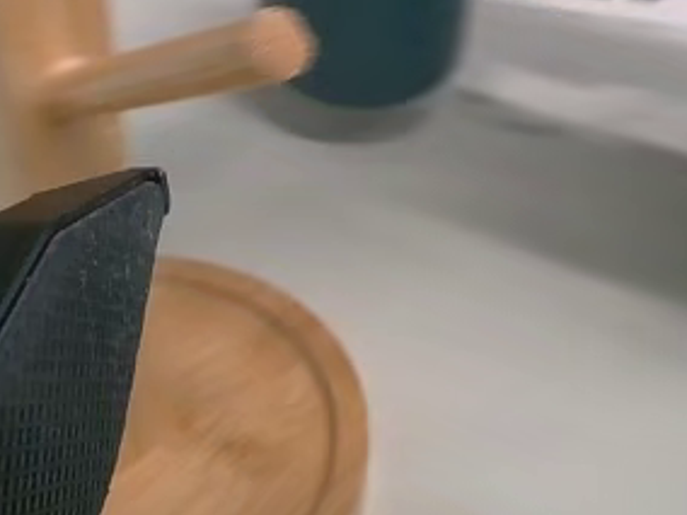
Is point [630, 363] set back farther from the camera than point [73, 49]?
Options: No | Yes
Yes
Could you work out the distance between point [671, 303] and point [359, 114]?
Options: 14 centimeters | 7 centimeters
14 centimeters
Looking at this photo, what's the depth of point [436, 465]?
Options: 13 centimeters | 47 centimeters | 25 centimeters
25 centimeters
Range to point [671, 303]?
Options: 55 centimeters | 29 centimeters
29 centimeters
